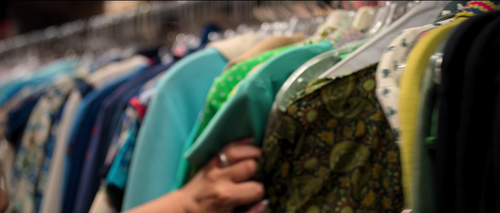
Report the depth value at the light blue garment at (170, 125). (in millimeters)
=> Approximately 1095 mm.
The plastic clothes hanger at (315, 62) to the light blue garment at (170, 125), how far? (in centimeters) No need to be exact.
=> Approximately 32 cm.
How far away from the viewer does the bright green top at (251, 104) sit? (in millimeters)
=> Approximately 899 mm.
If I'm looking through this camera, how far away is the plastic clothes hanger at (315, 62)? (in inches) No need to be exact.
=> Approximately 36 in.
